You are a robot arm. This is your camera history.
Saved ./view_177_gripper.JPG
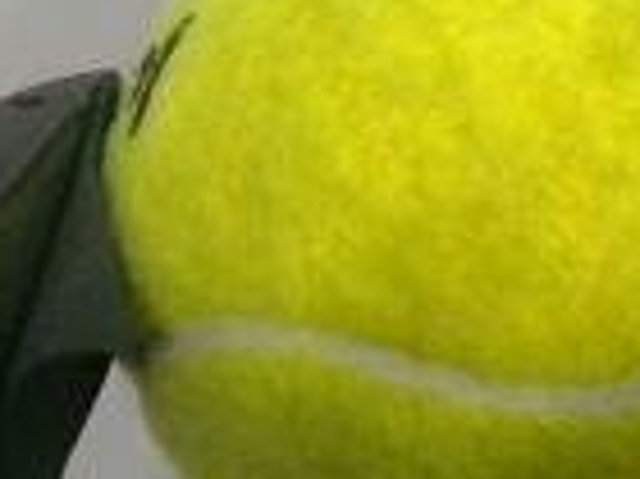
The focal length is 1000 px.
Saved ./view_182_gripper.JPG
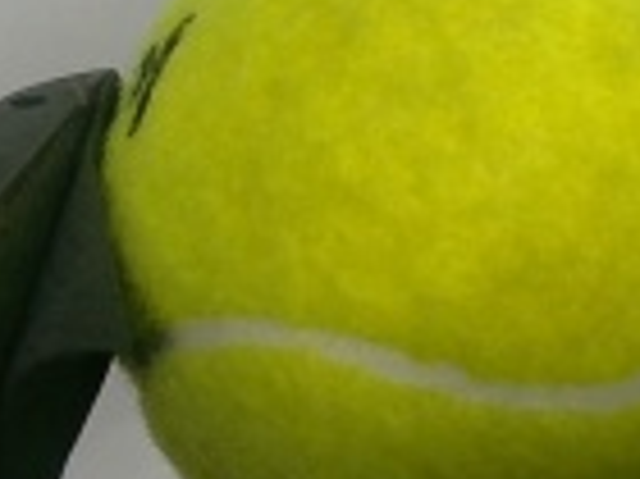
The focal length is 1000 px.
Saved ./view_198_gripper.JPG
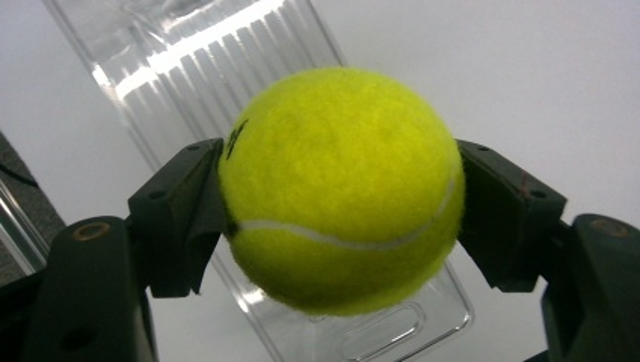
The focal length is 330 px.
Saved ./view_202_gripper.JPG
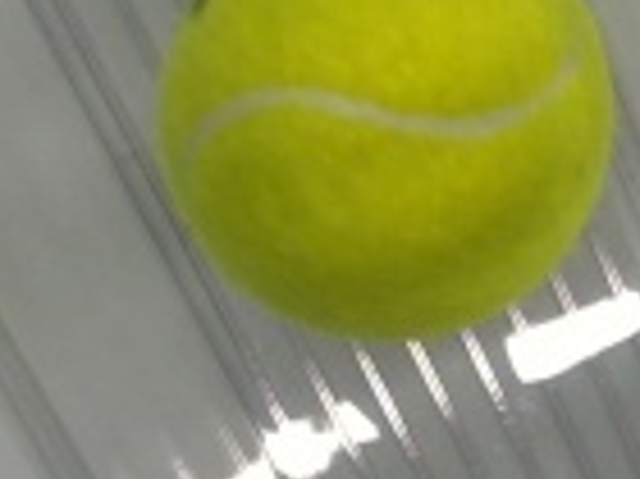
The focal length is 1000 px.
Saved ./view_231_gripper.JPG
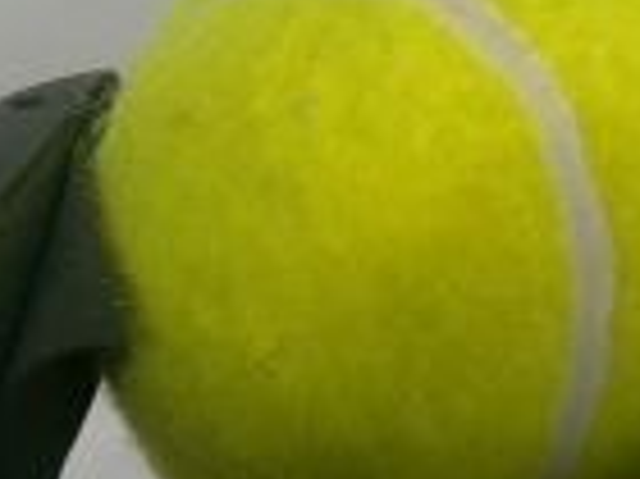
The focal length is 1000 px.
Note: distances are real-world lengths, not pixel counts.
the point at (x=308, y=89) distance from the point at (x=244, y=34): 0.01 m
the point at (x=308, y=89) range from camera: 0.07 m
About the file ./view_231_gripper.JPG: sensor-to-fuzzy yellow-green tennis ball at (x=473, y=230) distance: 0.07 m
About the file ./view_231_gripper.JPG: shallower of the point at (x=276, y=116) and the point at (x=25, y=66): the point at (x=276, y=116)
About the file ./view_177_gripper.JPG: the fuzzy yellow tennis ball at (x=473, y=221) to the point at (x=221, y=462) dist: 0.03 m
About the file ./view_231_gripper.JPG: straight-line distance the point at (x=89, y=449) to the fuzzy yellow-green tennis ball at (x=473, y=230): 0.15 m
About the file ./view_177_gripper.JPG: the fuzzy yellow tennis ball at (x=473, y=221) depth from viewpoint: 0.06 m
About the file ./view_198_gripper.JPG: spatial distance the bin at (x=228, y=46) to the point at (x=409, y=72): 0.12 m
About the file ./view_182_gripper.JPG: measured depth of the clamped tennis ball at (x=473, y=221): 0.06 m
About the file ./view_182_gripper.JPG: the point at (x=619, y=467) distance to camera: 0.07 m
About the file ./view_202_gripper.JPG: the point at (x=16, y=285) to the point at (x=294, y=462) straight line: 0.06 m
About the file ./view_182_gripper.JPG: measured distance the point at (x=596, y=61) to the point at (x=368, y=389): 0.03 m
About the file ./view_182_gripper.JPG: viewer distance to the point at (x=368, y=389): 0.07 m
